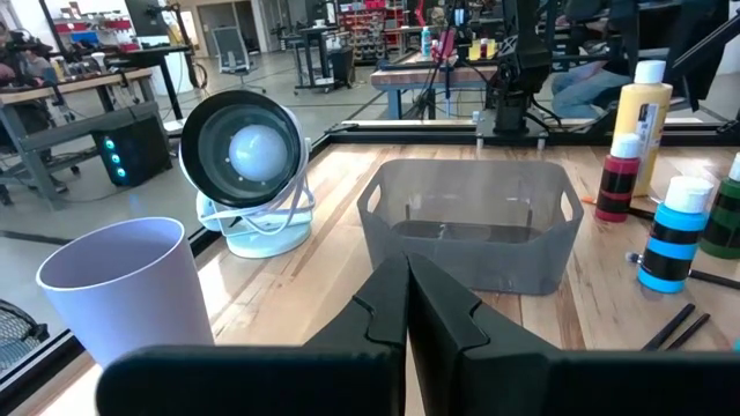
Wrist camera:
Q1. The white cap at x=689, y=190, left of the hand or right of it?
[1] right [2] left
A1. [1] right

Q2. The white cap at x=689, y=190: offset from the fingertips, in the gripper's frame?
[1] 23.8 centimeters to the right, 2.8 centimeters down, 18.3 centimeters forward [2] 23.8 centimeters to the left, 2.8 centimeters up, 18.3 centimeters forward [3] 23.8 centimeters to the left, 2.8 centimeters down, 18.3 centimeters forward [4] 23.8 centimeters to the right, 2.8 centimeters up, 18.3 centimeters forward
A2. [1] 23.8 centimeters to the right, 2.8 centimeters down, 18.3 centimeters forward

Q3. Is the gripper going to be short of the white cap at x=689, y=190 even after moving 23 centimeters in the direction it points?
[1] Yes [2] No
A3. [2] No

